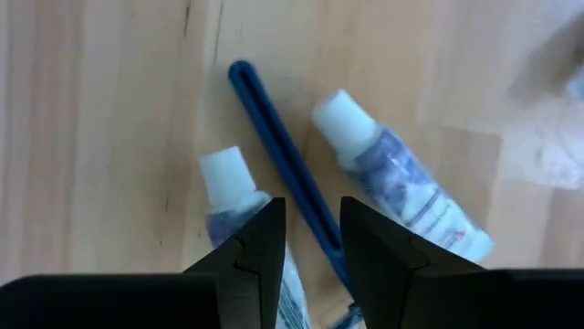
[request] Work out how far the dark blue stick at column 284, row 160 is from the camera's viewpoint.
[reply] Approx. 11.7 cm
[request] How far into the scene is the small white tube at column 239, row 203, counting from the camera?
[reply] Approx. 10.7 cm
[request] Between the spot at pixel column 204, row 260 and the spot at pixel column 68, row 227, which is at greater depth?
[reply] The spot at pixel column 68, row 227
[request] the camera and the spot at pixel column 484, row 215 more than 6 cm apart?
[reply] Yes
[request] How far is the spot at pixel column 305, row 78 from where the picture was taken?
[reply] Approx. 11.9 cm
